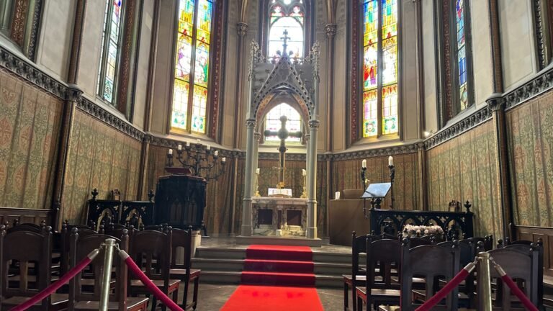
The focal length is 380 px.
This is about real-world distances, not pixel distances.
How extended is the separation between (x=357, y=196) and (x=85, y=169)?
754 cm

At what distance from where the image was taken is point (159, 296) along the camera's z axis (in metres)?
2.81

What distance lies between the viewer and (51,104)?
8.19 metres

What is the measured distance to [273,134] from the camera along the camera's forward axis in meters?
15.9

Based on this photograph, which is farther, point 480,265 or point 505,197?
point 505,197

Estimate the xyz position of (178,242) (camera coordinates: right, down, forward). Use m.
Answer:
(-1.33, 1.19, 5.16)

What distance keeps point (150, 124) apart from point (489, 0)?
10978mm

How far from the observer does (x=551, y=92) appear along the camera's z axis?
6.80 metres

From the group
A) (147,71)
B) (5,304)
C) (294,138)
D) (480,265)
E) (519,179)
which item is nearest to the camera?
(480,265)

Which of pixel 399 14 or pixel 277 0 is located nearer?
pixel 399 14

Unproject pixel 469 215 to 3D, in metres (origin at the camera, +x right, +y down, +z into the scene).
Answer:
(4.57, 1.43, 9.01)

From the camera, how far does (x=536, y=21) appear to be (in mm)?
7551

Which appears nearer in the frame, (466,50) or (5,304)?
(5,304)

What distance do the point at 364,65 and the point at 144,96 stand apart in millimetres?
9078

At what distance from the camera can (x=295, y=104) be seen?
12.4 meters

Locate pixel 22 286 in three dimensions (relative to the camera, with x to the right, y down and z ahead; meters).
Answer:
(-2.18, 1.13, 3.26)

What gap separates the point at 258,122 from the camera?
481 inches

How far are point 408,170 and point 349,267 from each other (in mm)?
6741

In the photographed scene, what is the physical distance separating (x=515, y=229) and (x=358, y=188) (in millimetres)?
7552

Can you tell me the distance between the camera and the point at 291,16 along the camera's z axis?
17.7m

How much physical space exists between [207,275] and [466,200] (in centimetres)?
689

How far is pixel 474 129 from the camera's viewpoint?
31.9ft

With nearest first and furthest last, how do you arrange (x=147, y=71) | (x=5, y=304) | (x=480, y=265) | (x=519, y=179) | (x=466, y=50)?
(x=480, y=265), (x=5, y=304), (x=519, y=179), (x=466, y=50), (x=147, y=71)
